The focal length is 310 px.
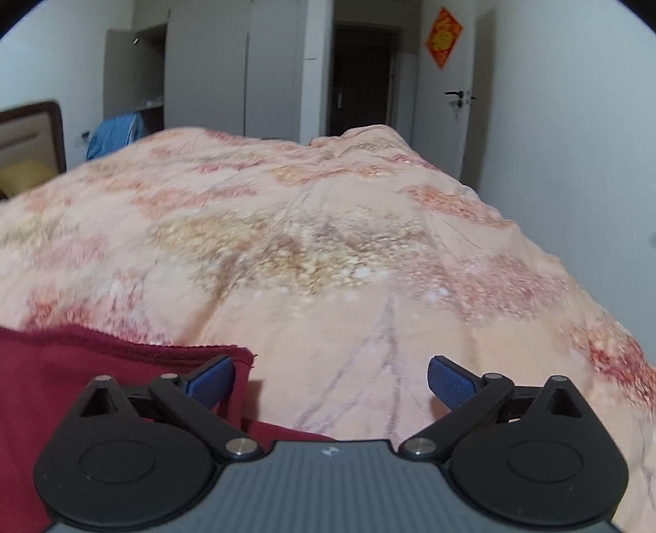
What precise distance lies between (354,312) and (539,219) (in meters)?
1.73

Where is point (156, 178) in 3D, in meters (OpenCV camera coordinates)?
(-0.470, -0.290, 0.683)

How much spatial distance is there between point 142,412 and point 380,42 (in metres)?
4.52

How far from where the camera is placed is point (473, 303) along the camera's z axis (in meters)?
0.23

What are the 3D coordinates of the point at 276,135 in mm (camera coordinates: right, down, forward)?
(-472, -1312, 2391)

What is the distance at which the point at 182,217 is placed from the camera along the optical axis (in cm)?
38.7

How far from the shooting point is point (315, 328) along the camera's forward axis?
0.21 m

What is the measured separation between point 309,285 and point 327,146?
3.205 ft

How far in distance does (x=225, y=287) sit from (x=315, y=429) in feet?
0.51

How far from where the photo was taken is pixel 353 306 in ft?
0.76

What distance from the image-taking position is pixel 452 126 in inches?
68.26

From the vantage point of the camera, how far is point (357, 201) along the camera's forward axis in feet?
1.39

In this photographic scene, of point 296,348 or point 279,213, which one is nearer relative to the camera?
point 296,348

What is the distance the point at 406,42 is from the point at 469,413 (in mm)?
4221

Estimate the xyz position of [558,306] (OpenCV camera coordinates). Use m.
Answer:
(0.204, 0.019, 0.218)

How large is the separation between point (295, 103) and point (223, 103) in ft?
2.09

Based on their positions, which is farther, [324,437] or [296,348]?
[296,348]

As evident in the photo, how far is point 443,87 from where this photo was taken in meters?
1.73

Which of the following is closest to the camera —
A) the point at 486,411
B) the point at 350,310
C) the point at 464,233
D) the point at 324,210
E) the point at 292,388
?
the point at 486,411

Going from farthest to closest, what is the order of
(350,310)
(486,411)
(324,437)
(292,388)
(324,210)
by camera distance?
(324,210), (350,310), (292,388), (324,437), (486,411)

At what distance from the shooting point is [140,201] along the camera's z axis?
19.24 inches

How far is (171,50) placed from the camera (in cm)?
185.8

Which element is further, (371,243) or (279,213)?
(279,213)
